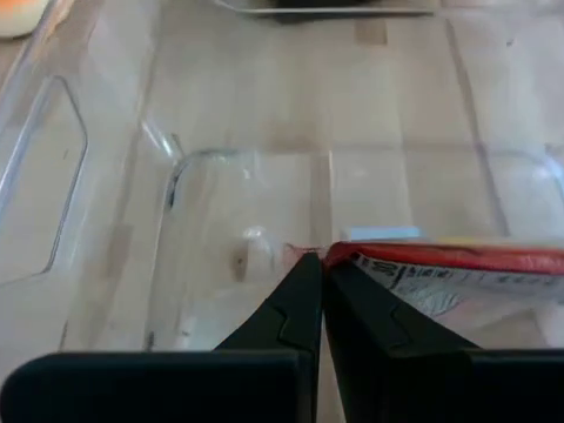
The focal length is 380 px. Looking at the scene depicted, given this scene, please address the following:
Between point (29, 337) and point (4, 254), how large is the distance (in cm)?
5.0

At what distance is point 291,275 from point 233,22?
0.826 ft

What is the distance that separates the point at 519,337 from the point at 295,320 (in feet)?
0.520

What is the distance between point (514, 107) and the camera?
0.784 feet

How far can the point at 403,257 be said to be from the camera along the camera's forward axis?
0.345 feet

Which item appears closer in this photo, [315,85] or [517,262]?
[517,262]

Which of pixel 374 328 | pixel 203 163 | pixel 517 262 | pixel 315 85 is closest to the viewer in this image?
pixel 374 328

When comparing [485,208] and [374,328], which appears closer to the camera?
[374,328]

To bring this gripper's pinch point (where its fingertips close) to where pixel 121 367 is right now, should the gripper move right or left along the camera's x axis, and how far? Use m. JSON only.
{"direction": "left", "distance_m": 0.029}

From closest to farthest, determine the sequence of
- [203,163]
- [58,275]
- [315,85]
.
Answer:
[58,275] < [203,163] < [315,85]

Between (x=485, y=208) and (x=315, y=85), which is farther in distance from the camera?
(x=315, y=85)

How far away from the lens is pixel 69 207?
0.217 metres

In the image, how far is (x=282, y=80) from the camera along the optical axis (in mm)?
256

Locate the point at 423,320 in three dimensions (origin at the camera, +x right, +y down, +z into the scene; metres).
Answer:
(0.025, 0.019, 0.067)

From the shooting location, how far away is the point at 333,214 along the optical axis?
210 mm

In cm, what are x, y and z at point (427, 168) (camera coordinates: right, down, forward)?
(8.5, -2.5, 22.0)

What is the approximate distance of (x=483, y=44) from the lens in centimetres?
26.6

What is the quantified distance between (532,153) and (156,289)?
22.7cm

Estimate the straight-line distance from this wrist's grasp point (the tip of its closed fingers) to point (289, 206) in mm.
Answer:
106

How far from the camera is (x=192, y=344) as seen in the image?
18.1 centimetres

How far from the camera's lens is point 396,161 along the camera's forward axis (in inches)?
8.79

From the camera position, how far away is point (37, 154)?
0.235 m

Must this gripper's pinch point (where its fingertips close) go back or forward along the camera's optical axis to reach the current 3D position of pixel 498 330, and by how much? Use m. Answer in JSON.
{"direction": "forward", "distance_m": 0.068}

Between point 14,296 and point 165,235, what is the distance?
79 millimetres

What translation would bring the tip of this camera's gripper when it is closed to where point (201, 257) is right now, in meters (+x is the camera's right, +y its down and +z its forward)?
(-0.056, 0.006, 0.092)

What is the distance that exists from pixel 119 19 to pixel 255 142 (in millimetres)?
160

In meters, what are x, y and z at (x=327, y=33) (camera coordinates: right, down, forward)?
(0.033, -0.129, 0.275)
